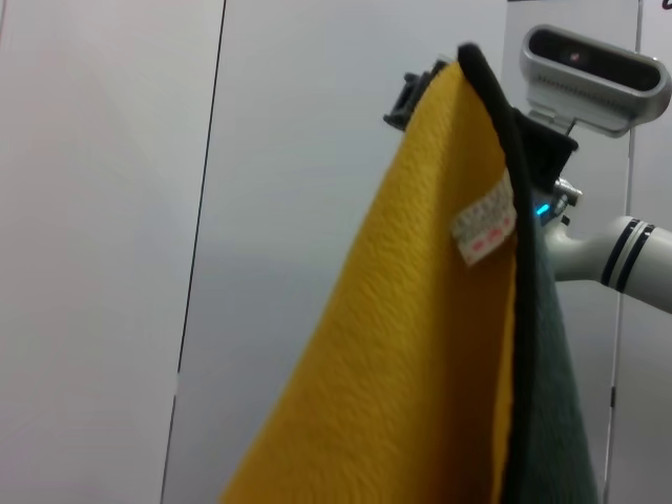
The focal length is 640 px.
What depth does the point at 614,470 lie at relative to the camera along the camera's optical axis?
131.2 cm

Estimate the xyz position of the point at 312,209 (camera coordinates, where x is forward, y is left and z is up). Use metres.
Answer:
(0.844, 0.022, 0.060)

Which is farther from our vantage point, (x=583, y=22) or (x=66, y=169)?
(x=583, y=22)

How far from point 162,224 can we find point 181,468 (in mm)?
310

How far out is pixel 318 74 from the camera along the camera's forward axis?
0.86m

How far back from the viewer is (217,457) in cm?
81.3

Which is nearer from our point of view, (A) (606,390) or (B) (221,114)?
(B) (221,114)

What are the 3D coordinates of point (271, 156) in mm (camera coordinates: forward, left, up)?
(855, 77, 131)

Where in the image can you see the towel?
(399, 348)

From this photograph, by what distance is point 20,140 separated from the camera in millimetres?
530

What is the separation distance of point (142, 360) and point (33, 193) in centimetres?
26.0

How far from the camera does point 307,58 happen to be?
868 mm

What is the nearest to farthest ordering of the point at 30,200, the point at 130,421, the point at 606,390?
the point at 30,200 < the point at 130,421 < the point at 606,390

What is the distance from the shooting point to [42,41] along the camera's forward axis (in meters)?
0.55

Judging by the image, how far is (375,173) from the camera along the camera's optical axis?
0.84m

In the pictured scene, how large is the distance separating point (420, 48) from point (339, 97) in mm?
126

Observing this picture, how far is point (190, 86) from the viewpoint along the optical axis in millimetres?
816

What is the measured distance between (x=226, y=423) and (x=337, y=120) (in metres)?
0.42
